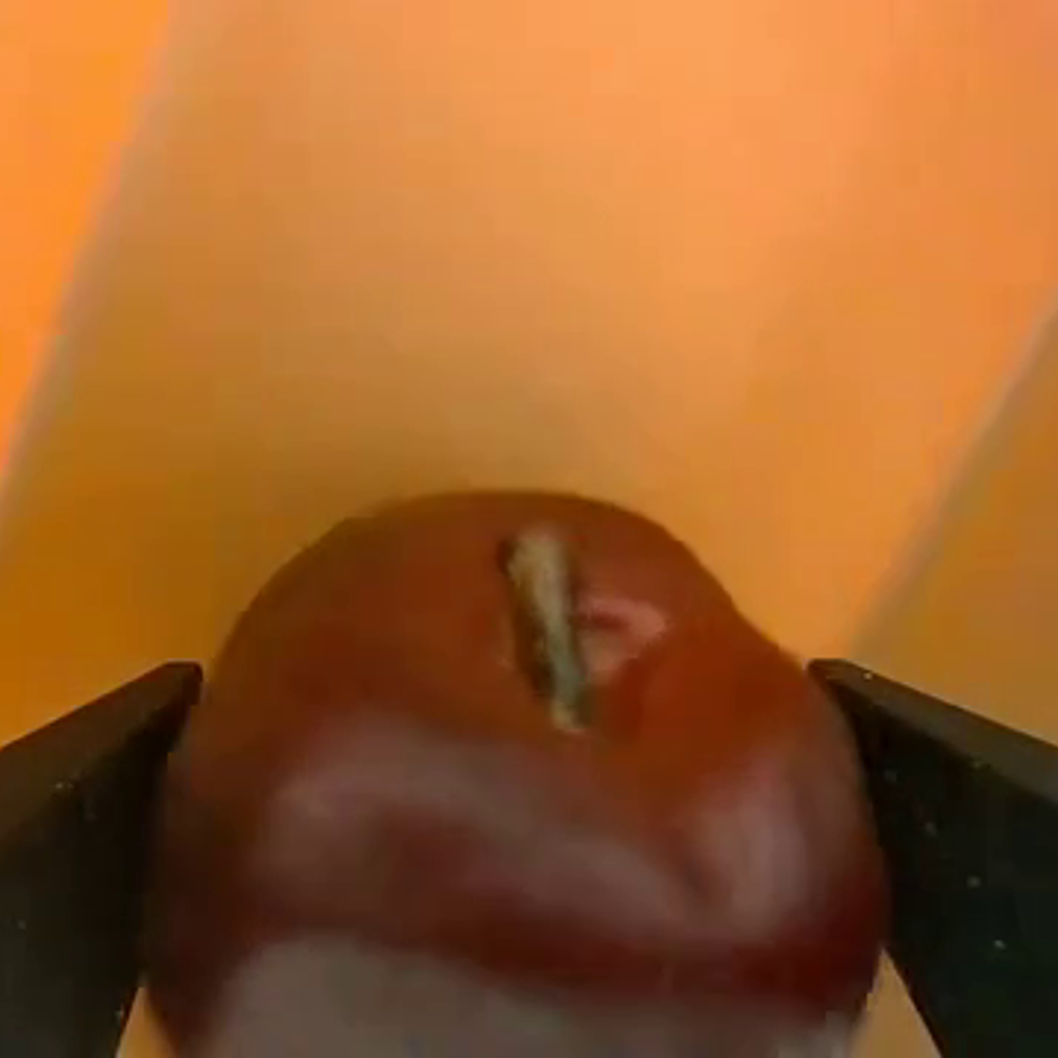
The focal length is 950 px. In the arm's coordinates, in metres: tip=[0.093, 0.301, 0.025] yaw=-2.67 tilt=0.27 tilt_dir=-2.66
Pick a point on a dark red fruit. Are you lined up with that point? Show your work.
Dark red fruit: at (524, 780)
Going straight down, the gripper lands at: (497, 696)
Gap right in the picture: about -0.012 m (measured in the arm's xy plane; from this camera angle, the point appears right of the landing spot)
Gap up in the picture: about 0.013 m (measured in the arm's xy plane; from this camera angle, the point appears below the landing spot)
Picture right, in the arm's axes = (cos(yaw), sin(yaw)) = (cos(-2.67), sin(-2.67)) = (-0.891, -0.454)
Picture up, in the arm's axes = (-sin(yaw), cos(yaw)) = (0.454, -0.891)
Move = gap right * picture right + gap up * picture up = -0.012 * (-0.891, -0.454) + 0.013 * (0.454, -0.891) = (0.017, -0.006) m
Target = tip + move = (0.093, 0.301) + (0.017, -0.006) = (0.110, 0.295) m
Length of the move = sqrt(0.017^2 + (-0.006)^2) = 0.018 m
Lined up (within 0.02 m)? 0.018 < 0.02, so yes
